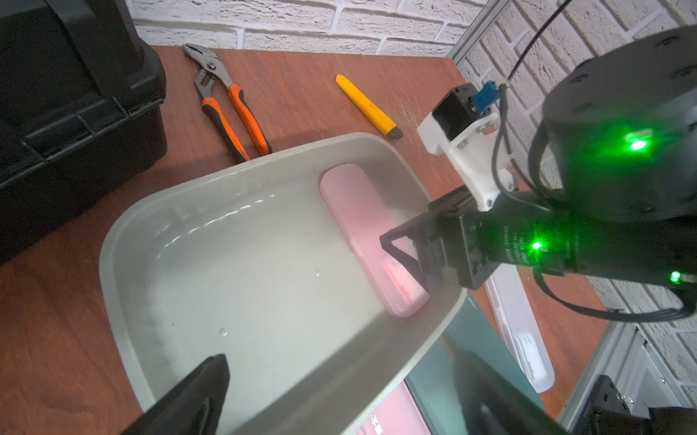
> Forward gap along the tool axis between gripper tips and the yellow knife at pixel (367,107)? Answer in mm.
Roughly 422 mm.
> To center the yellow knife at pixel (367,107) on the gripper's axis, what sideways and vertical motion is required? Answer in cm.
The gripper should go 4.5 cm right and 6.4 cm up.
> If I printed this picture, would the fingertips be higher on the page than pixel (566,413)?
Yes.
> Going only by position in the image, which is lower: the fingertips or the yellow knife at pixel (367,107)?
In the image, the fingertips appear lower than the yellow knife at pixel (367,107).
